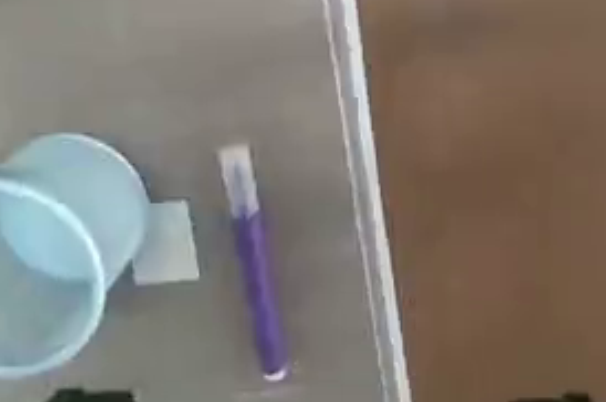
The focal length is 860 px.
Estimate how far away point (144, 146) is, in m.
0.450
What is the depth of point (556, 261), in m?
0.473
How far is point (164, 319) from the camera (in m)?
0.474
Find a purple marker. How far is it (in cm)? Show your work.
Position in the image: (235, 160)
Opposite edges: (232, 144), (277, 381)
Apparent span = sqrt((277 - 232)^2 + (381 - 144)^2) = 241 px
True span ≈ 13.7 cm
Depth = focal length * true span / apparent span = 860 * 13.7 / 241 = 48.9 cm
